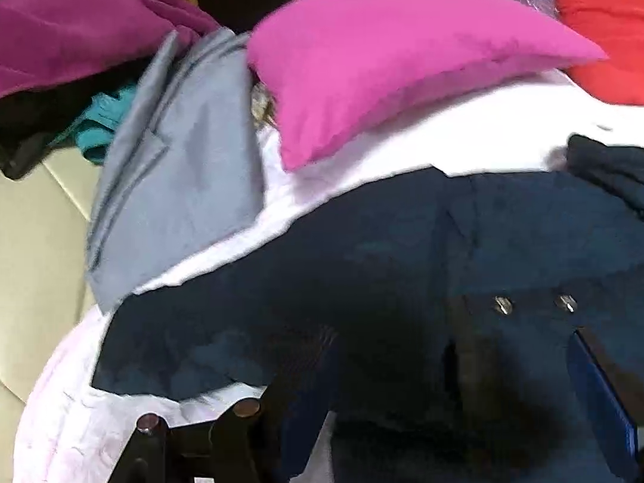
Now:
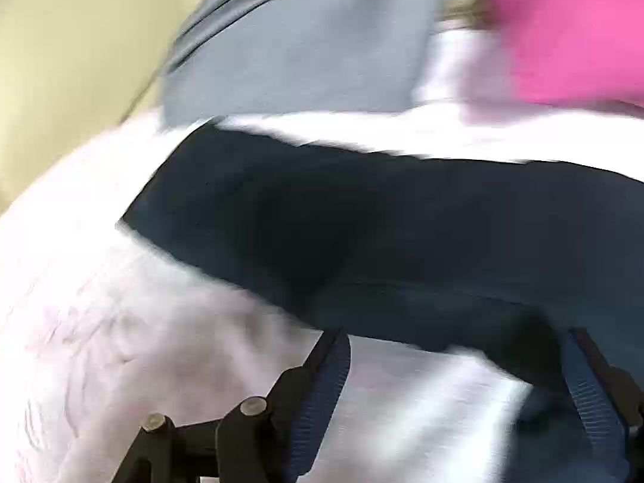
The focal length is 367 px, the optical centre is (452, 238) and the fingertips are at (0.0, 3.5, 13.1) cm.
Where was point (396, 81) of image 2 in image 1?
[237, 201]
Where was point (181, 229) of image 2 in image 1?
[128, 376]
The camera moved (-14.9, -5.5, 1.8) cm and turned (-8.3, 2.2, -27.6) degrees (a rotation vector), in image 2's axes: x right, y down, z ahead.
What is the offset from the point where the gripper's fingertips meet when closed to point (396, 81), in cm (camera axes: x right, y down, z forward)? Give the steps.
Match in image 1: (237, 201)
Lens distortion: too large to triangulate
Estimated depth ≈ 32.1 cm
Right of the camera ≈ -5.3 cm
Down from the camera ≈ -14.8 cm
From the fingertips = (right, down, depth) - fingertips = (-5.3, -14.8, 32.1) - (0.0, 3.5, 13.1) = (-5.3, -18.3, 19.0) cm
Between the fingers? no
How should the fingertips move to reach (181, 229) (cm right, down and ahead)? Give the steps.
Match in image 1: (128, 376)
Lens distortion: too large to triangulate
Estimated depth ≈ 17.6 cm
Right of the camera ≈ -16.3 cm
Down from the camera ≈ -0.5 cm
From the fingertips = (right, down, depth) - fingertips = (-16.3, -0.5, 17.6) - (0.0, 3.5, 13.1) = (-16.3, -4.0, 4.5) cm
Between the fingers? no
